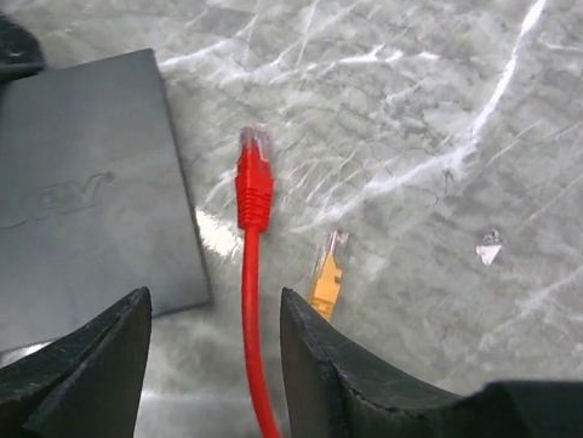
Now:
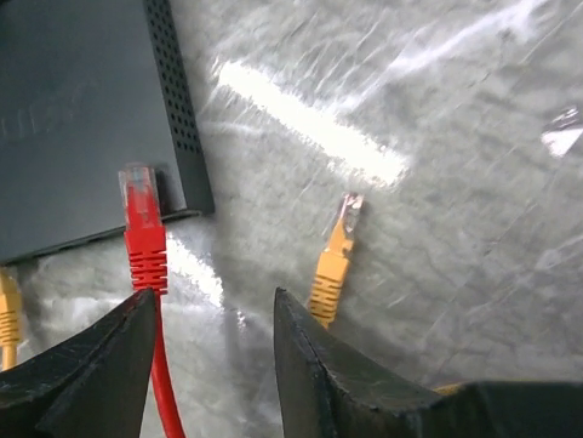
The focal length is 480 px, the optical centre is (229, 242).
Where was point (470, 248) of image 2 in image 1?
[433, 333]
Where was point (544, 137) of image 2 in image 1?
[477, 250]
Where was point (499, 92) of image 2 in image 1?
[446, 214]
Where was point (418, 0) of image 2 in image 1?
[385, 139]
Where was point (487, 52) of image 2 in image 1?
[436, 184]
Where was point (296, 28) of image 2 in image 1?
[288, 146]
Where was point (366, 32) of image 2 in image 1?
[346, 157]
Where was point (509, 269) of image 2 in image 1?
[461, 350]
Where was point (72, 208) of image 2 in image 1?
[77, 300]
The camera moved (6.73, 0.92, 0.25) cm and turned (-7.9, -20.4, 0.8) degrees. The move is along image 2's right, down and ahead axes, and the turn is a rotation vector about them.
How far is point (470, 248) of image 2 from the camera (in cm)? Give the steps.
Match in image 1: (433, 333)
Lens distortion: small
With the camera's turn undone = (433, 333) rotated by (7.9, 20.4, -0.8) degrees = (677, 275)
Parallax in x = 677 − 470 = 207 px
Pixels from centre = 677 − 229 = 448 px
Depth = (focal length × move right − pixels from centre × move ahead) ÷ parallax = (480 × 6.73 − 448 × 0.25) ÷ 207 = (3230.4 − 112) ÷ 207 = 3118.4 ÷ 207 = 15.1 cm
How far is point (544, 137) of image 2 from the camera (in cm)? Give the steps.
Match in image 1: (477, 250)
Lens distortion: small
With the camera's turn undone = (477, 250) rotated by (7.9, 20.4, -0.8) degrees = (761, 168)
Parallax in x = 761 − 544 = 217 px
Pixels from centre = 761 − 229 = 532 px
Depth = (focal length × move right − pixels from centre × move ahead) ÷ parallax = (480 × 6.73 − 532 × 0.25) ÷ 217 = (3230.4 − 133) ÷ 217 = 3097.4 ÷ 217 = 14.3 cm
